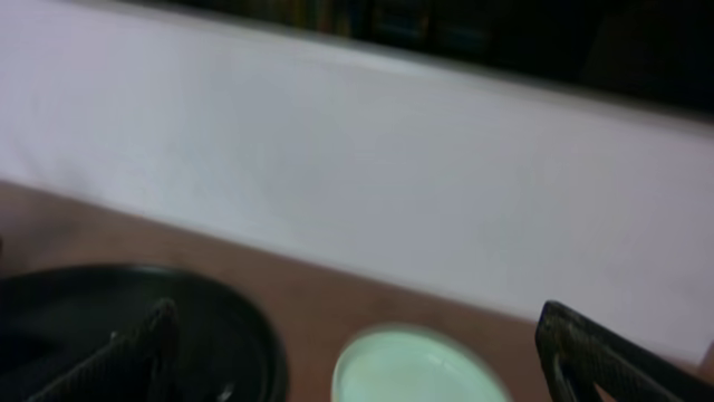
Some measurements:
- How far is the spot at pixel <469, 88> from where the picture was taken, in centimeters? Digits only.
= 46.3
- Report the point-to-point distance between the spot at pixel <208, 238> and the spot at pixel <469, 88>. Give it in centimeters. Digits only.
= 47.9
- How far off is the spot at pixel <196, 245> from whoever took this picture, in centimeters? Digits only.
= 59.5
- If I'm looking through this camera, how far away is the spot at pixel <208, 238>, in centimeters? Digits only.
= 62.4
